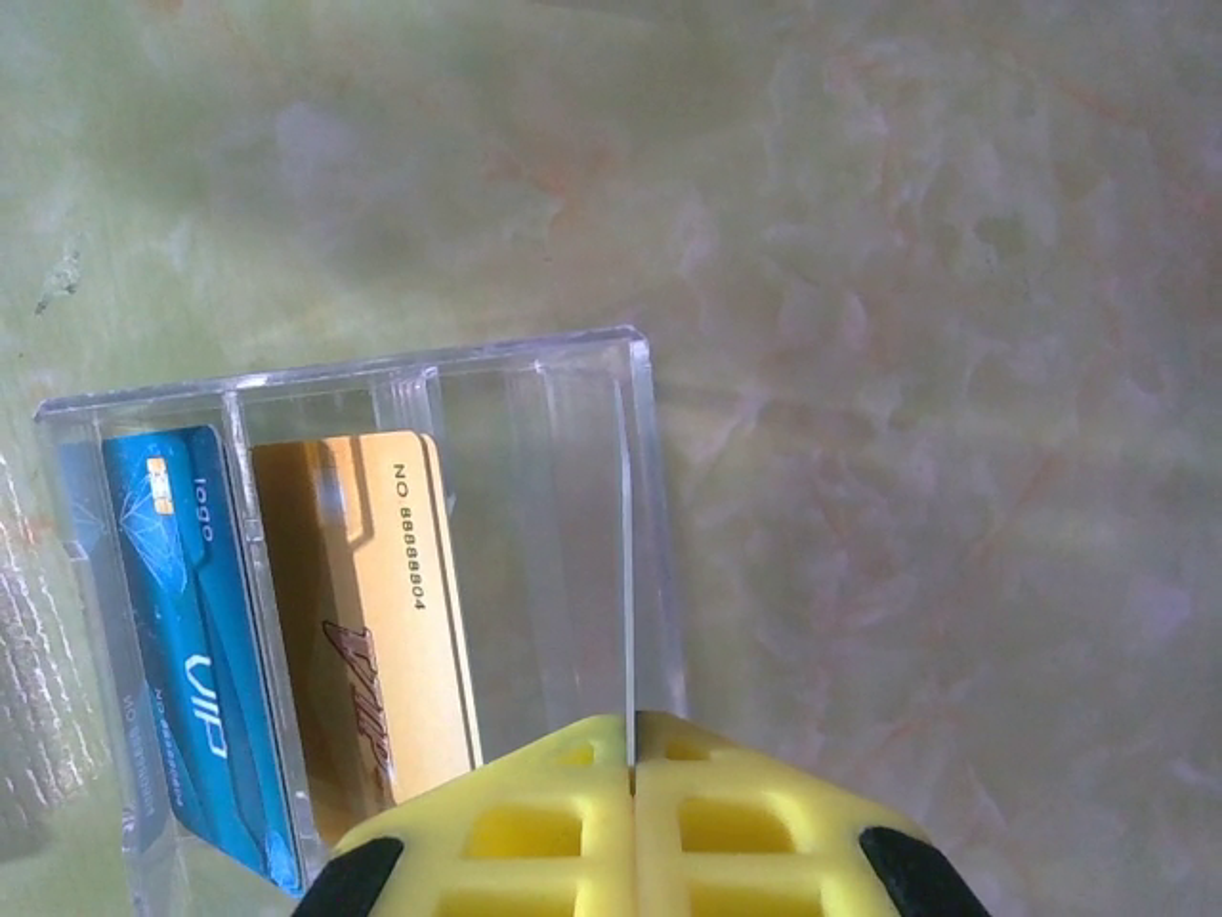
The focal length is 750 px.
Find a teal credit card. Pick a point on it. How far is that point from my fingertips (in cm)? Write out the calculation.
Where the fingertips would meet: at (630, 750), depth ≈ 9.3 cm
Teal credit card: at (167, 478), depth ≈ 13.9 cm
Forward = object depth − fingertip depth = 13.9 − 9.3 = 4.6 cm
Right of the fingertips ≈ -8.6 cm
Down from the fingertips ≈ -3.3 cm
Distance = √(forward² + right² + down²) = √(4.6² + (-8.6)² + (-3.3)²) = 10.3 cm
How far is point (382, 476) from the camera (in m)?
0.125
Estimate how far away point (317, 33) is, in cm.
16.4
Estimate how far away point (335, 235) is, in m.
0.168
